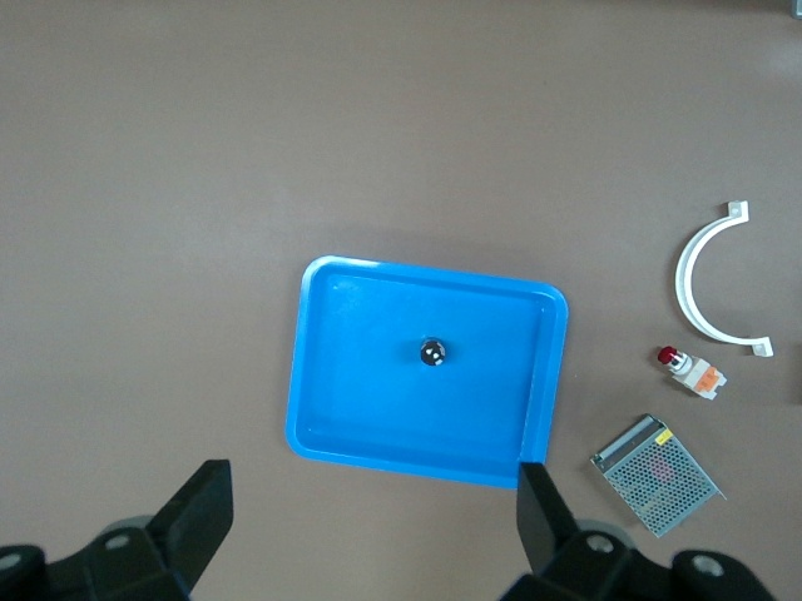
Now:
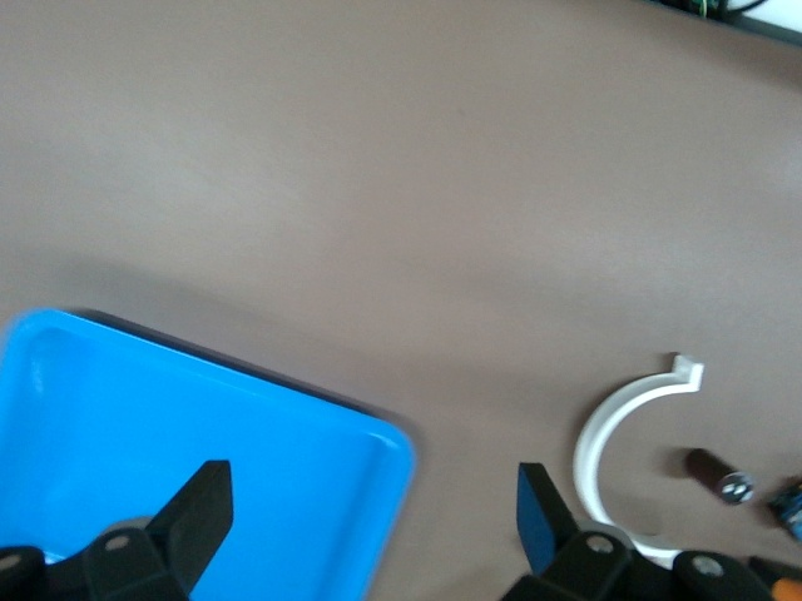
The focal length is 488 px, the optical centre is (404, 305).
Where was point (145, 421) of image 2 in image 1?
[386, 323]
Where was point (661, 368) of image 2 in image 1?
[719, 215]
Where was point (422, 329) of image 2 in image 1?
[551, 225]
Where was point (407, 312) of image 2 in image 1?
[539, 215]
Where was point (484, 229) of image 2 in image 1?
[576, 151]
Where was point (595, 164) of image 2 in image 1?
[638, 93]
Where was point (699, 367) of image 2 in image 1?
[745, 203]
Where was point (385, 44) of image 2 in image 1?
[489, 55]
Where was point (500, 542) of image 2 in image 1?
[638, 362]
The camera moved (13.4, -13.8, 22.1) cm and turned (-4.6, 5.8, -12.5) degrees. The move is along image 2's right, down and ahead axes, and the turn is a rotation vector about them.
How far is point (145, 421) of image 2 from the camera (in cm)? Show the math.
Same point in image 1: (386, 323)
Lens distortion: small
Without the rotation = (386, 323) rotated by (4.6, -5.8, 12.5) degrees = (337, 274)
Parallax in x = 337 - 145 = 192 px
Pixels from centre = 337 - 404 = -67 px
Depth = (focal length * move right - pixels from centre * move ahead) / parallax = (488 * 13.4 - (-67) * 22.1) / 192 = (6539.2 - (-1480.7)) / 192 = 8019.9 / 192 = 41.8 cm
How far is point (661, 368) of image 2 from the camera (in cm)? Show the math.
Same point in image 1: (719, 215)
Lens distortion: small
Without the rotation = (719, 215) rotated by (4.6, -5.8, 12.5) degrees = (672, 243)
Parallax in y = 243 - 368 = -125 px
Pixels from centre = 243 - 305 = -62 px
Depth = (focal length * move down - pixels from centre * move ahead) / parallax = (488 * (-13.8) - (-62) * 22.1) / (-125) = (-6734.4 - (-1370.2)) / (-125) = -5364.2 / (-125) = 42.9 cm
